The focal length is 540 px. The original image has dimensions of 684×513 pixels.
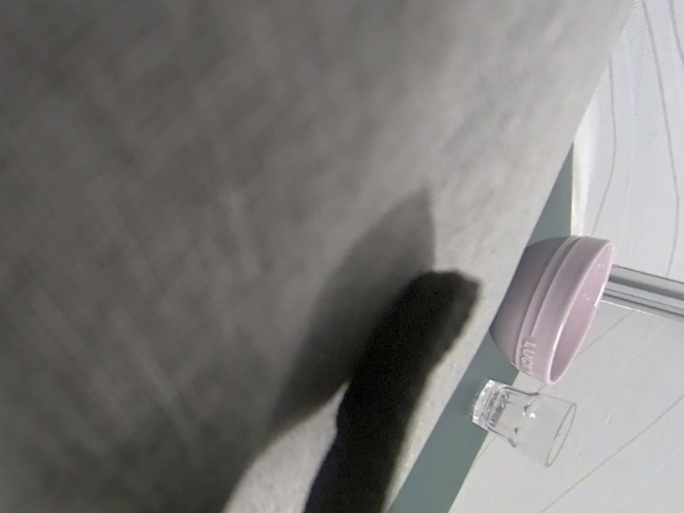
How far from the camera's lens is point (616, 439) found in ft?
2.48

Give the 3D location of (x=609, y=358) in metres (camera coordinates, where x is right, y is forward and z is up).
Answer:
(0.312, 0.800, -0.125)

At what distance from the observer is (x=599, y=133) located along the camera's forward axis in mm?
661

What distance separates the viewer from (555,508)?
73.4cm

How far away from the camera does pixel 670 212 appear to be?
0.71 meters

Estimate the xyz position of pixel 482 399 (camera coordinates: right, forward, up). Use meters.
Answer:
(0.136, 0.627, -0.143)

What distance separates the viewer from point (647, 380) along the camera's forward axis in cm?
77.7

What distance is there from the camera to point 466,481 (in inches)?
30.01

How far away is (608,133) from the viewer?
2.156 feet

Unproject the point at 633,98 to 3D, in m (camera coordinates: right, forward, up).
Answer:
(0.244, 0.610, 0.127)

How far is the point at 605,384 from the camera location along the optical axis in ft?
2.58

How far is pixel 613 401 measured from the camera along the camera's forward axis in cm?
77.5
